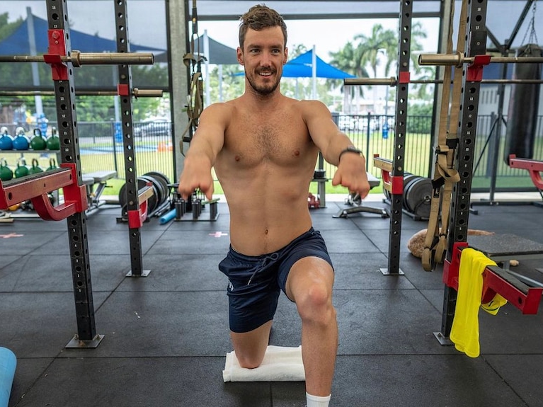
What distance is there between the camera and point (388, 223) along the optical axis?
5359 millimetres

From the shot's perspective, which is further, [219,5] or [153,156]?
[153,156]

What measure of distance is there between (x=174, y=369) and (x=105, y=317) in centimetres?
84

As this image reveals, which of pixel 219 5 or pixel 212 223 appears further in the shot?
pixel 219 5

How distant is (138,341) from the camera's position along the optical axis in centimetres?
241

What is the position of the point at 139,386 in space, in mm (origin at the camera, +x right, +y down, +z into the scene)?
(-617, 855, 1995)

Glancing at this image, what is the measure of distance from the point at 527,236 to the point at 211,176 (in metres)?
4.56

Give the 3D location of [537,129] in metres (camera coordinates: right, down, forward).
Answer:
(4.47, -1.25, 7.21)

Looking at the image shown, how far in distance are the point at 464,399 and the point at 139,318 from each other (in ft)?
6.14

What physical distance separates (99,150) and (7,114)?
5.04 ft

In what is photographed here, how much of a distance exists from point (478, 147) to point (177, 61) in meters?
5.23

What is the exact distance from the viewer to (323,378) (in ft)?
4.89

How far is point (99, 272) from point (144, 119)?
4.12 metres

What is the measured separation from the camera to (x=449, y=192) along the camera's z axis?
2061 mm

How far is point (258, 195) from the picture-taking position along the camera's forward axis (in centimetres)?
182

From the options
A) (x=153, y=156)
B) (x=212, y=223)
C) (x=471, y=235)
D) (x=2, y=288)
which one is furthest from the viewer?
(x=153, y=156)

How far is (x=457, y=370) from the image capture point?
212 cm

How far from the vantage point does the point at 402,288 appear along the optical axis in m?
3.18

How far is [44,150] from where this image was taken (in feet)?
17.5

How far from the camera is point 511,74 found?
6.64m

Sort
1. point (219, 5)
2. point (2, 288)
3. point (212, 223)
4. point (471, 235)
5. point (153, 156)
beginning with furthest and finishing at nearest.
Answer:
point (153, 156)
point (219, 5)
point (212, 223)
point (471, 235)
point (2, 288)

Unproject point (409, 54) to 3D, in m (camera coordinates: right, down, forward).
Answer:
(1.00, -1.08, 3.10)

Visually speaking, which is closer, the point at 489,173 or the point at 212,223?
the point at 212,223
